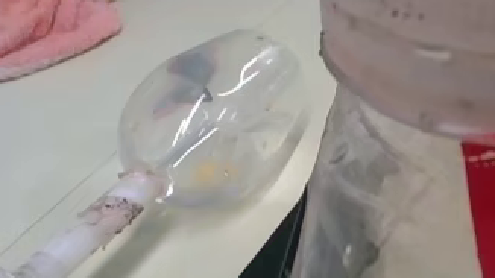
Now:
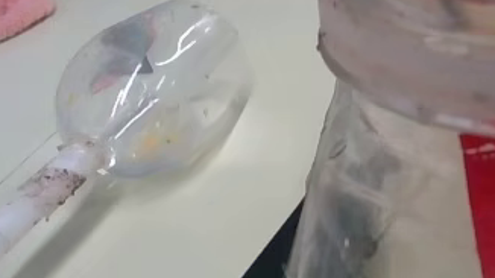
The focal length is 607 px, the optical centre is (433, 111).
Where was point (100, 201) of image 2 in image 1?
[154, 230]
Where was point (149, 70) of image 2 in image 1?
[209, 99]
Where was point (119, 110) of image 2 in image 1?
[180, 139]
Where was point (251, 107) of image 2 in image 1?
[307, 140]
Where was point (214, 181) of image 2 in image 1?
[268, 216]
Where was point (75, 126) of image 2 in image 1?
[136, 154]
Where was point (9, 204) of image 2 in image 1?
[69, 231]
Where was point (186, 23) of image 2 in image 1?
[249, 54]
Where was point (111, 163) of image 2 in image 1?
[168, 192]
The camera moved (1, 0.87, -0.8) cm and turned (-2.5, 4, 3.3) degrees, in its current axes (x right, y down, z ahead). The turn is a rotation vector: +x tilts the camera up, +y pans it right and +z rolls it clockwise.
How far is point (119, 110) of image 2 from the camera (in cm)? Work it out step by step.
Same point in image 1: (180, 139)
Lens distortion: small
With the camera's turn undone = (180, 139) rotated by (2.5, -4, -3.3) degrees = (131, 129)
Parallax in y = 129 − 110 = 19 px
Pixels from centre = 129 − 111 = 18 px
Depth = (focal length × move down − pixels from centre × move ahead) ÷ parallax = (607 × 0.87 − 18 × (-0.8)) ÷ 19 = (528.09 − (-14.4)) ÷ 19 = 542.49 ÷ 19 = 28.6 cm
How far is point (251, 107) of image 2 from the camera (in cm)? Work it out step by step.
Same point in image 1: (307, 140)
Lens distortion: small
With the camera's turn undone = (307, 140) rotated by (2.5, -4, -3.3) degrees = (263, 122)
Parallax in y = 122 − 107 = 15 px
Pixels from centre = 122 − 111 = 11 px
Depth = (focal length × move down − pixels from centre × move ahead) ÷ parallax = (607 × 0.87 − 11 × (-0.8)) ÷ 15 = (528.09 − (-8.8)) ÷ 15 = 536.89 ÷ 15 = 35.8 cm
